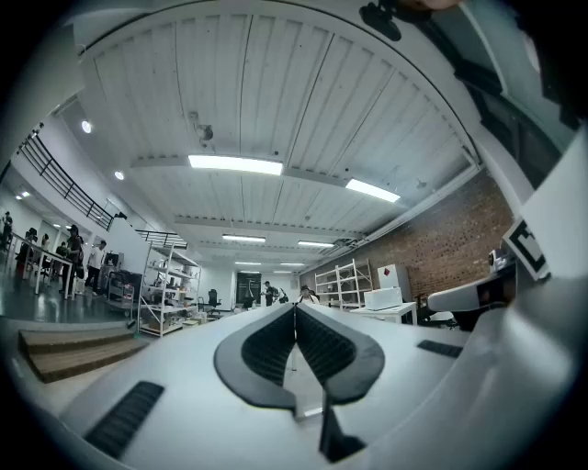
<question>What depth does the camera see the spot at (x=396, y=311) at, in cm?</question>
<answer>132.8 cm</answer>
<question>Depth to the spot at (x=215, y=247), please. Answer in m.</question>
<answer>5.003 m</answer>
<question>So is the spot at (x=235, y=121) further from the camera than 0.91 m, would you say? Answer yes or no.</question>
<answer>yes</answer>
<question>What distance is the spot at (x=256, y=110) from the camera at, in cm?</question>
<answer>128.9 cm</answer>
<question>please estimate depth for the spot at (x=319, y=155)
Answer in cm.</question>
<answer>192.9 cm</answer>
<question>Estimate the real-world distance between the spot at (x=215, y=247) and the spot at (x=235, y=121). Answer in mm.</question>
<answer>4705 mm</answer>
